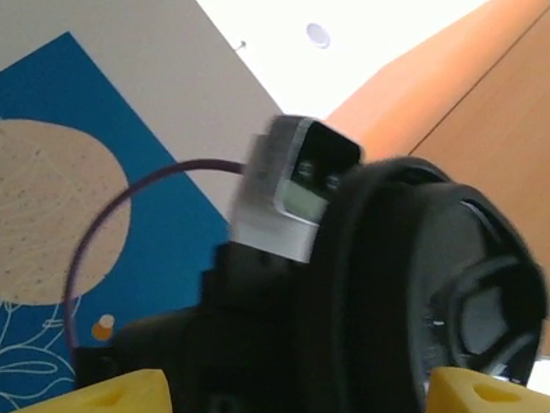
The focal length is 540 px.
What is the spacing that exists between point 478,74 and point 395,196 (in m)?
1.27

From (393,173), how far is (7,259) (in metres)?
0.63

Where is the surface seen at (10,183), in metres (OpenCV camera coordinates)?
(-0.327, -0.029, 0.668)

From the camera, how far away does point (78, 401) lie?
79 millimetres

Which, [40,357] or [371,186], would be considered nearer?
[371,186]

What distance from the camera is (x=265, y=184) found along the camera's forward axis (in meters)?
0.22

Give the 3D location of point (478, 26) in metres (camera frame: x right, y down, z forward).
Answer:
(0.541, -0.480, 1.399)

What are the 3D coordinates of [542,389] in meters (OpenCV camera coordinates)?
(0.369, 0.252, 0.731)

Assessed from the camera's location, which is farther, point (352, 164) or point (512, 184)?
point (512, 184)

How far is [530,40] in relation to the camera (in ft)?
4.45

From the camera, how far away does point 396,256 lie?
12.0 centimetres

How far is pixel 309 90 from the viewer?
2593 millimetres

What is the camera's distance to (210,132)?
0.79 meters

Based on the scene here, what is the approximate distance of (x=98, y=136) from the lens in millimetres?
720

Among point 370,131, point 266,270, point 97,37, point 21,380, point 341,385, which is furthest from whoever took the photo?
point 370,131

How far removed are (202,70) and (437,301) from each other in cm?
71.8

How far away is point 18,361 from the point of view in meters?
0.65

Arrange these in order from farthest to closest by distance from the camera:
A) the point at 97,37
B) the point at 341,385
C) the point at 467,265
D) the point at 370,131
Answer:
the point at 370,131, the point at 97,37, the point at 467,265, the point at 341,385

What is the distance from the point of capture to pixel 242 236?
9.01 inches

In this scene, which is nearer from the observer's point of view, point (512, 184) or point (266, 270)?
point (266, 270)

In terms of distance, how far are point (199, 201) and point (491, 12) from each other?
1.10 metres

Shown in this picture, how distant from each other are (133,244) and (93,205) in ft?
0.24

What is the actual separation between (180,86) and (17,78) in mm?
214
